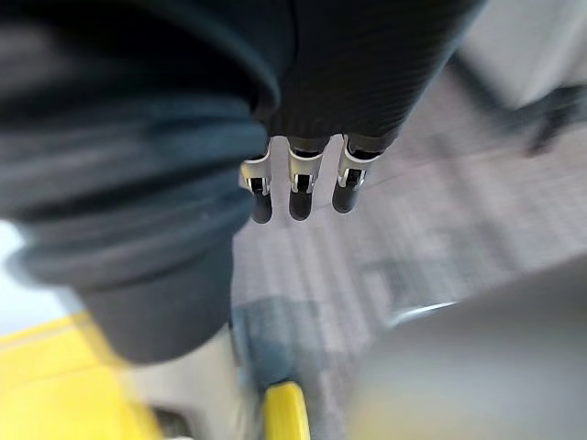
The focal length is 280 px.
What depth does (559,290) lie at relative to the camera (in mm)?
73

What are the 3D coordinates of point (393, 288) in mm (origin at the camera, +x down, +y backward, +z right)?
(112, -536, 210)

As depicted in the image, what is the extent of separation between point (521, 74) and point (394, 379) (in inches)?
21.19

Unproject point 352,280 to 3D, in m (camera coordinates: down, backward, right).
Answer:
(0.104, -0.570, 0.139)

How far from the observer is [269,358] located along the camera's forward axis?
1.795ft

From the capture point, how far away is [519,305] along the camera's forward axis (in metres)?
0.077

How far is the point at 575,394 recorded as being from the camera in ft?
0.204

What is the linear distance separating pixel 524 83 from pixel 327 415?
646 millimetres

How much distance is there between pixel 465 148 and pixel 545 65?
0.201 meters

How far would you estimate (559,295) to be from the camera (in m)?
0.072

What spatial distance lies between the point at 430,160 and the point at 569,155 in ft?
0.745

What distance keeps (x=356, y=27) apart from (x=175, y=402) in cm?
8.3

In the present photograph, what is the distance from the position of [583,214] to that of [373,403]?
1.981ft

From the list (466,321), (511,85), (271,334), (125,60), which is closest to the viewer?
(125,60)

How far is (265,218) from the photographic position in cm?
17.0

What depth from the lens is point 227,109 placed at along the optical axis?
4.9 cm

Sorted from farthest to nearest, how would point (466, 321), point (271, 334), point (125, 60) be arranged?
point (271, 334)
point (466, 321)
point (125, 60)

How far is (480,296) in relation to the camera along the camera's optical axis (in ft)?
0.328

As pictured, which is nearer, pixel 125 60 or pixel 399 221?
pixel 125 60

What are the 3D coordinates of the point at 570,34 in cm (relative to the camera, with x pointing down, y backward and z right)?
(-24.0, -32.3, 35.0)

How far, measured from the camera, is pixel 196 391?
0.063 m

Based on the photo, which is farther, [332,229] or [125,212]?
[332,229]
